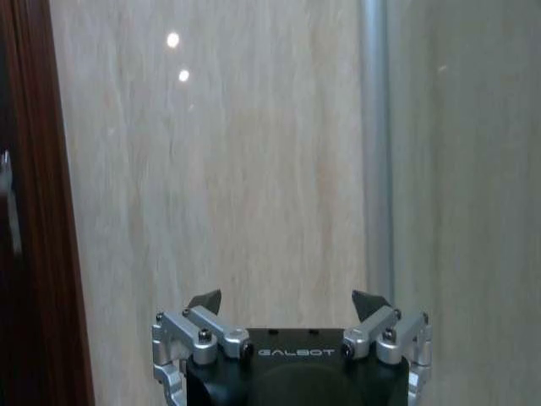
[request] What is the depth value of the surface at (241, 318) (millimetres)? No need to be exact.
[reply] 478
